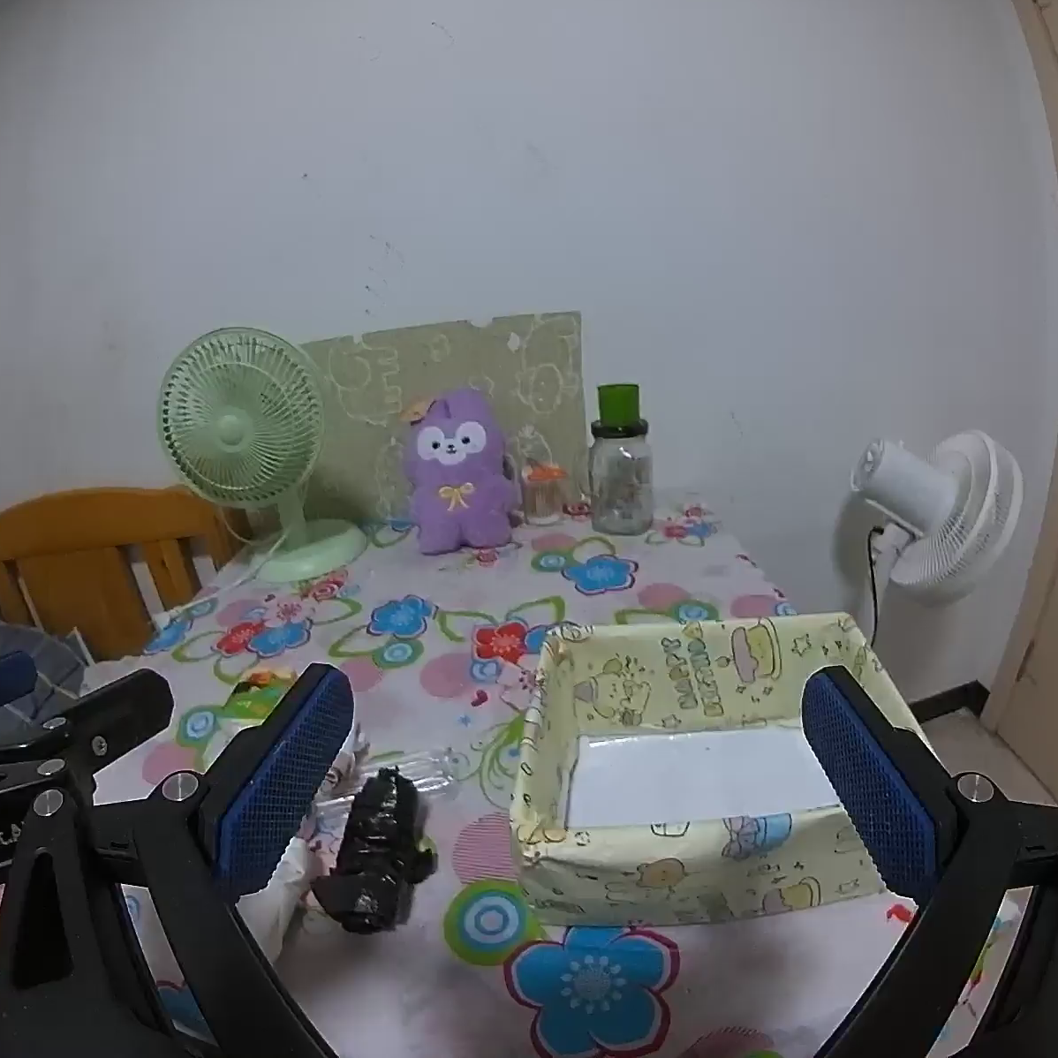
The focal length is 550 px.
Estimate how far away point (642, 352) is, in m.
0.75
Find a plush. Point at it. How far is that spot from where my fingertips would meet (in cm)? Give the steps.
Where the fingertips would meet: pixel (580, 665), depth ~ 12.9 cm
Plush: pixel (455, 449), depth ~ 67.6 cm
Ahead = object depth - fingertip depth = 67.6 - 12.9 = 54.7 cm
Right of the fingertips ~ -15.4 cm
Down from the fingertips ~ -11.9 cm
Distance = sqrt(ahead**2 + right**2 + down**2) = sqrt(54.7**2 + (-15.4)**2 + (-11.9)**2) = 58.1 cm
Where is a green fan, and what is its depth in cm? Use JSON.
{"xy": [238, 397], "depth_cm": 50.1}
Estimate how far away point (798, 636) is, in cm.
31.5
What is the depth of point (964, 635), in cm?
103.4
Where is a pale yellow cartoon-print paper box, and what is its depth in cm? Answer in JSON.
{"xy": [739, 673], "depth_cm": 32.3}
